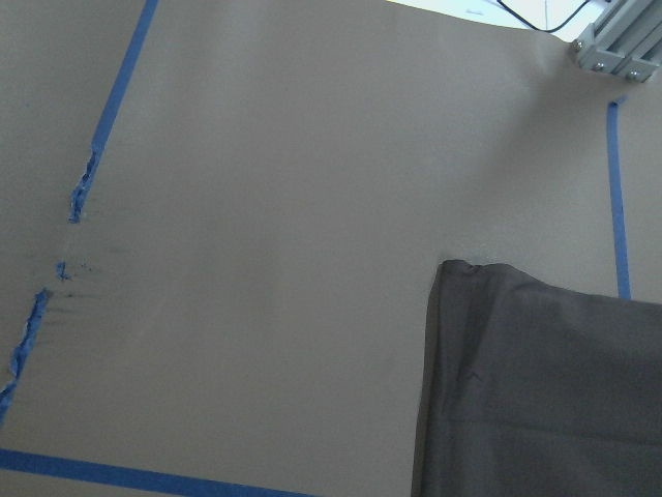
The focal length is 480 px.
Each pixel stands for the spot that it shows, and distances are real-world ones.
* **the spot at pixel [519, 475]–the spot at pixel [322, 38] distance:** 36 centimetres
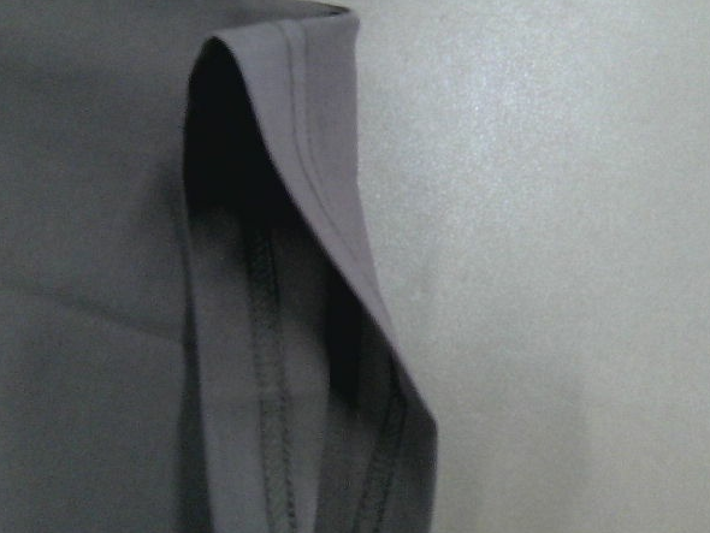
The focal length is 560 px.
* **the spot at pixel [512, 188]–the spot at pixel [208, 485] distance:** 13 centimetres
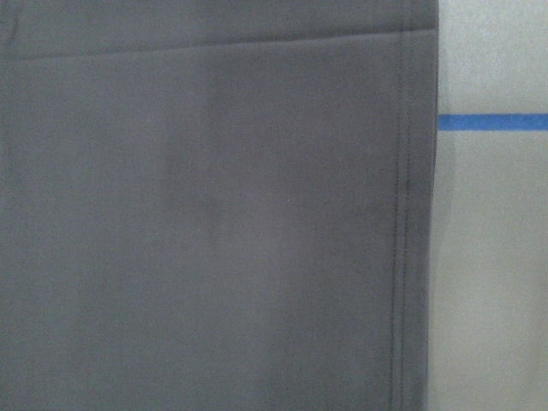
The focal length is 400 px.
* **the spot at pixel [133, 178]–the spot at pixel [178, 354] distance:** 13 centimetres
